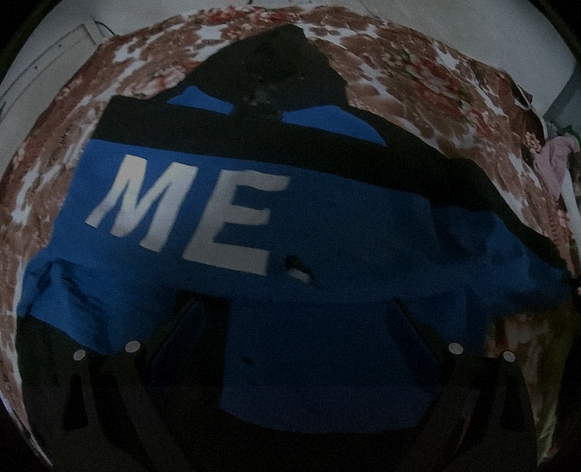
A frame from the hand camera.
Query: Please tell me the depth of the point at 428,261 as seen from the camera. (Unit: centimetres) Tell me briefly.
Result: I'd say 18.5 centimeters.
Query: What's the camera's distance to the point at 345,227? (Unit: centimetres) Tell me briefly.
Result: The camera is 20.1 centimeters from the point at 345,227.
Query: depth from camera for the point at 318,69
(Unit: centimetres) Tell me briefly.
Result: Estimated at 28.4 centimeters.
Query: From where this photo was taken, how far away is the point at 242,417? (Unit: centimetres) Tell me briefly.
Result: Maybe 12.9 centimeters.
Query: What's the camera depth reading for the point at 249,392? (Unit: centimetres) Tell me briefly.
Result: Roughly 13.9 centimeters from the viewpoint.
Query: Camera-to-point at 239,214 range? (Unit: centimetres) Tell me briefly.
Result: I'd estimate 19.7 centimeters.
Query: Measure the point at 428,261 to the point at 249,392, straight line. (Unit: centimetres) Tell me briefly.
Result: I get 19.4 centimeters.
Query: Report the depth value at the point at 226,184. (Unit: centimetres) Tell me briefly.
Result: 20.8 centimeters.
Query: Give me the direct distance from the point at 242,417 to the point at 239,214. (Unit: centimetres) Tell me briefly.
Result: Estimated: 17.5 centimeters.
